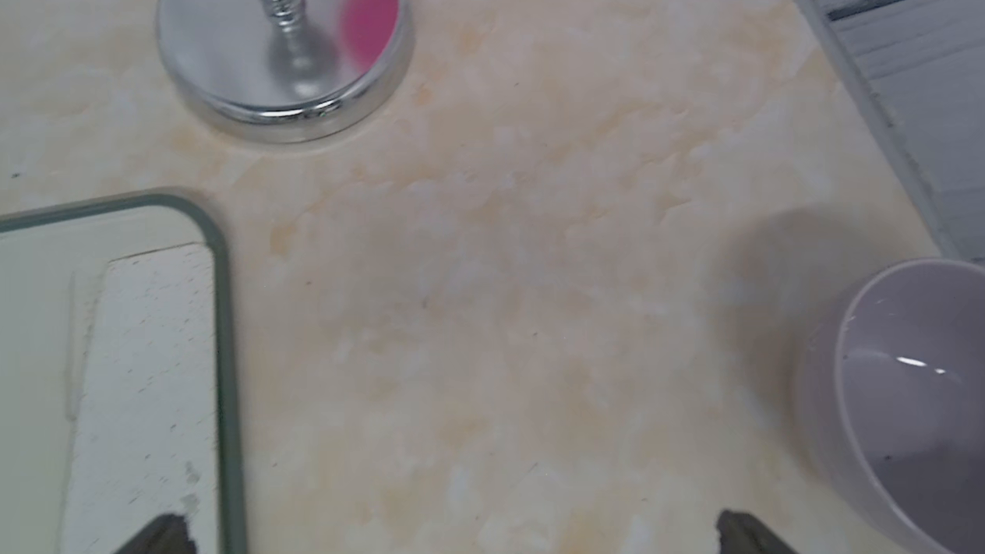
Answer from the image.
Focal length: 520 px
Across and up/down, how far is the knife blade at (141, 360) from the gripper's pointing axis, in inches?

5.9 inches to the left / 3.1 inches down

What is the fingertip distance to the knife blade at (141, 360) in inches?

8.3 inches

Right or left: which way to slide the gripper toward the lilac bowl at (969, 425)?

right

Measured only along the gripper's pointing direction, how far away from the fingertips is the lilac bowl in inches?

4.5 inches

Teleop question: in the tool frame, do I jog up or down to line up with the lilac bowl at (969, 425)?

down

